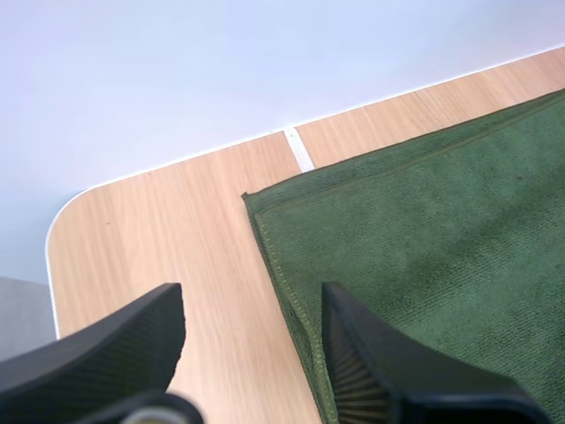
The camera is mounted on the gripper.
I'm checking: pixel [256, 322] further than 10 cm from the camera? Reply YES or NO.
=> YES
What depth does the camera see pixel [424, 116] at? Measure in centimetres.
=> 29.1 cm, roughly.
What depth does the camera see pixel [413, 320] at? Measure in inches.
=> I'd say 9.2 in.
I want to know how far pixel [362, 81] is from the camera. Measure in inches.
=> It's about 11.3 in away.
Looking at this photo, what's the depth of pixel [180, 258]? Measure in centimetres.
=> 24.0 cm from the camera.
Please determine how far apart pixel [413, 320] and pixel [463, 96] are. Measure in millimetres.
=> That's roughly 200 mm.
